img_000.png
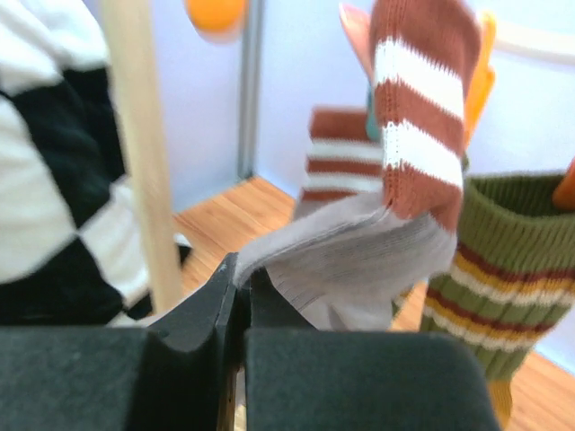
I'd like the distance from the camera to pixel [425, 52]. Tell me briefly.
Maybe 11.8cm.
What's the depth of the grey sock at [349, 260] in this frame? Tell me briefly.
11.7cm from the camera.
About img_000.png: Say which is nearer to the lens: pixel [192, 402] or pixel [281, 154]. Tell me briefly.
Going with pixel [192, 402].
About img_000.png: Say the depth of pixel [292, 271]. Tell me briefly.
Its depth is about 11.8cm.
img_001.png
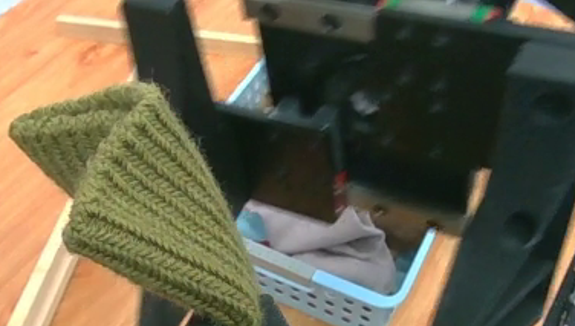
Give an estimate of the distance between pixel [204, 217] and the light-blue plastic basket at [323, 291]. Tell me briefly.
Best guess: 37.4cm.
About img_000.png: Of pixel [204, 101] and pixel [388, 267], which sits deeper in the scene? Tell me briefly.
Pixel [204, 101] is deeper.
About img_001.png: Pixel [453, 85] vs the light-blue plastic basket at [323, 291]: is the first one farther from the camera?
no
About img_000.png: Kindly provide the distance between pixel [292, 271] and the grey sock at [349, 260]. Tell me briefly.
Straight line: 1.8cm.
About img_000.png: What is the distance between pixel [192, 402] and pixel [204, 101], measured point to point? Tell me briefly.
That's roughly 67.5cm.
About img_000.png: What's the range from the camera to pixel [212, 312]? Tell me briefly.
Roughly 8.7cm from the viewpoint.
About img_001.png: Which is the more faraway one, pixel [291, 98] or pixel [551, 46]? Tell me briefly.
I think pixel [291, 98].
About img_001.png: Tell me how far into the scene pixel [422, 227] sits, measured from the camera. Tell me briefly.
The depth is 23.7cm.
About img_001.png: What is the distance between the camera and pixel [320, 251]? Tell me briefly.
Somewhere near 53.0cm.
